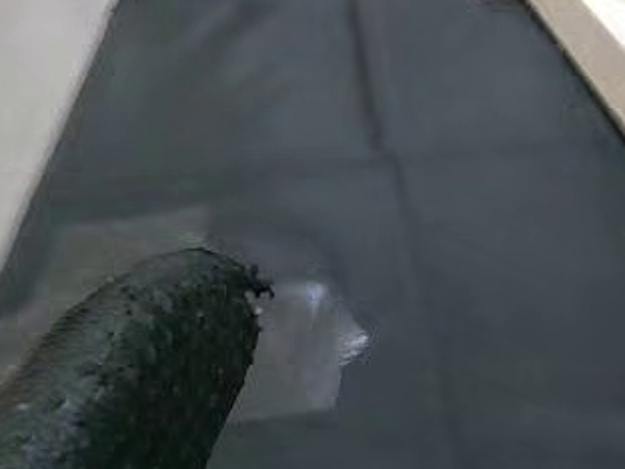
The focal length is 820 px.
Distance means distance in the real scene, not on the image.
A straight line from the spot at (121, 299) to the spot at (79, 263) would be 23 cm long.
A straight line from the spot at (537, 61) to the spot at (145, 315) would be 35 cm long.
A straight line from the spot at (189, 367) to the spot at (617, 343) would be 19 cm long.
